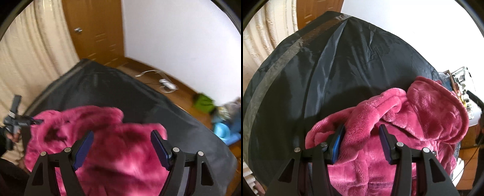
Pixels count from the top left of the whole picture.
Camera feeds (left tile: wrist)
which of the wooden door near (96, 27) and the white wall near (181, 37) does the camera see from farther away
the wooden door
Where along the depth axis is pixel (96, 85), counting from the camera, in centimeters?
42.4 centimeters
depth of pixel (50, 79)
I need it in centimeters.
78.8 centimeters
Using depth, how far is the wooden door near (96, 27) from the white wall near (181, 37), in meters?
1.121 meters
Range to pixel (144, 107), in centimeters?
33.4 centimeters
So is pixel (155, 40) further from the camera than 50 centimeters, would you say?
yes
